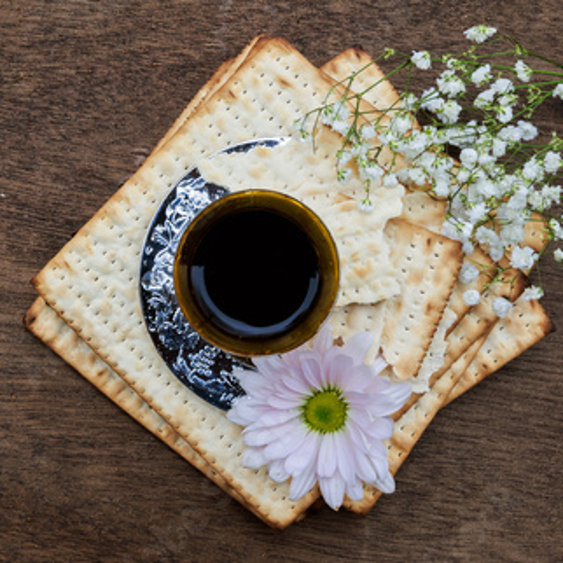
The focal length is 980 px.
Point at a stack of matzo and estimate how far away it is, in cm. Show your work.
Position in the image: (368, 247)
Endpoints: (58, 257), (541, 310)
Apparent span = √((541 - 58)² + (310 - 257)²) = 486 px
True span ≈ 25.1 cm
Distance from the camera = focal length × true span / apparent span = 980 × 25.1 / 486 = 50.6 cm
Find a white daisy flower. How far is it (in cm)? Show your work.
Position in the image: (320, 418)
Endpoints: (236, 371), (392, 478)
Apparent span = √((392 - 236)² + (478 - 371)²) = 189 px
True span ≈ 9.1 cm
Distance from the camera = focal length × true span / apparent span = 980 × 9.1 / 189 = 47.2 cm
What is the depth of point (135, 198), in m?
0.506
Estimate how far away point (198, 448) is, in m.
0.509
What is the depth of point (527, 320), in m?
0.519
